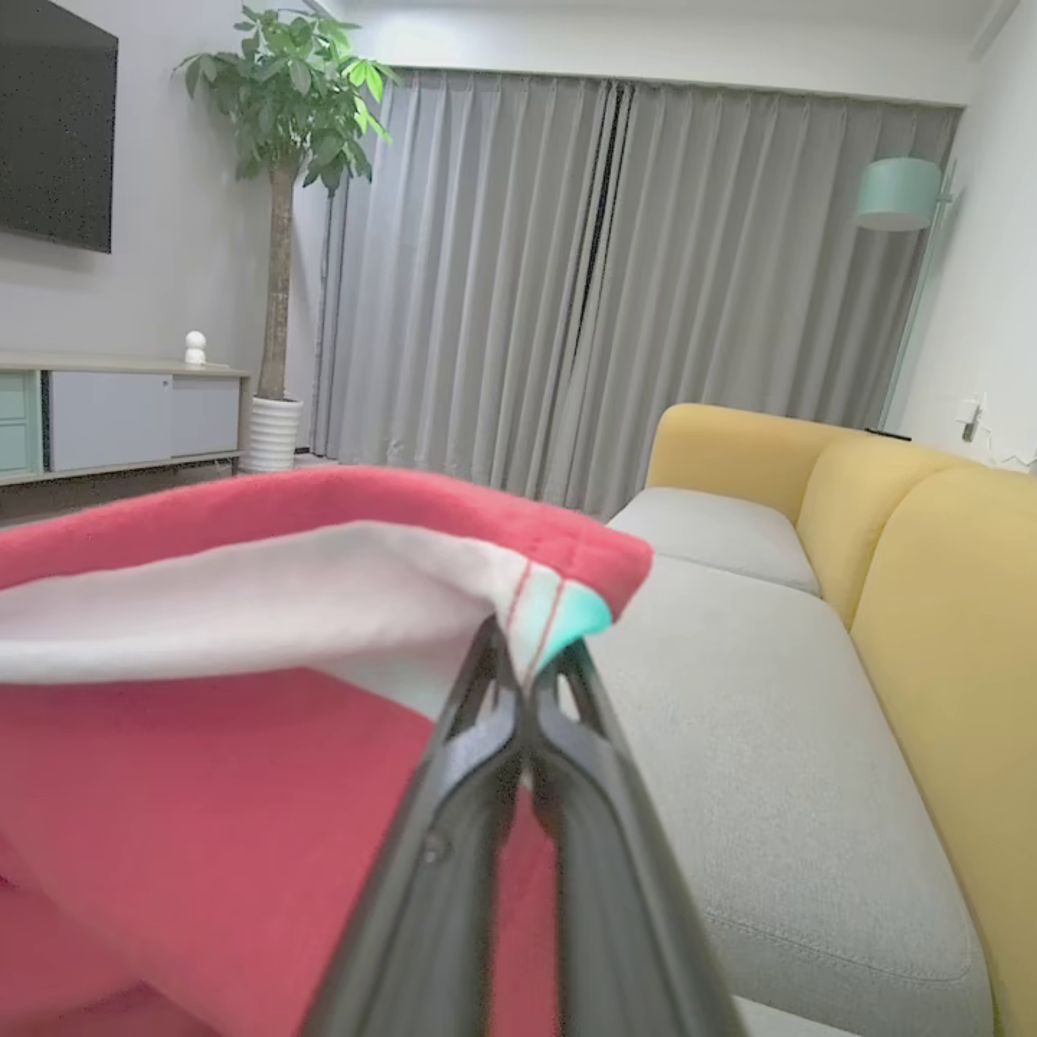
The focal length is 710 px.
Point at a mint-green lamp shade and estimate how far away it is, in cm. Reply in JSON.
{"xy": [900, 189], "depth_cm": 262.2}
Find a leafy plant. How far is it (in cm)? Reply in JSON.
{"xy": [293, 88], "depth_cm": 279.4}
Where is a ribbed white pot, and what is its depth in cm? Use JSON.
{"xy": [272, 412], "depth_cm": 328.8}
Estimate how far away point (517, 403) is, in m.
3.788
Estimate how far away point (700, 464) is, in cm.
275.6
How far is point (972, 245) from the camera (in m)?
2.402
